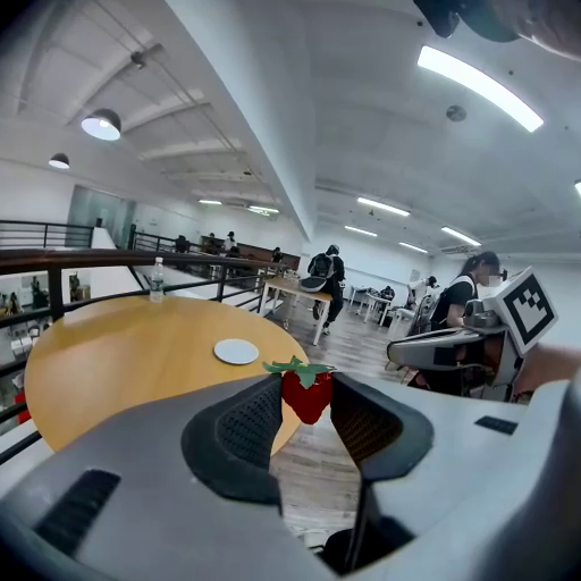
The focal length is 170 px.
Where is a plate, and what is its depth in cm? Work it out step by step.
Location: (237, 351)
Opposite edges: (213, 351), (259, 351)
Size in the image = 259 - 213 = 46 px
Actual size ~ 16.1 cm
Depth = focal length * actual size / size in the image = 170 * 16.1 / 46 = 59.5 cm
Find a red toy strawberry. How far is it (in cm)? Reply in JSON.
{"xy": [306, 394], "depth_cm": 9.6}
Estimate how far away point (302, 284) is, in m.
2.413
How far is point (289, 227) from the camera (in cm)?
579.2
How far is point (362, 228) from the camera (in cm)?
579.2
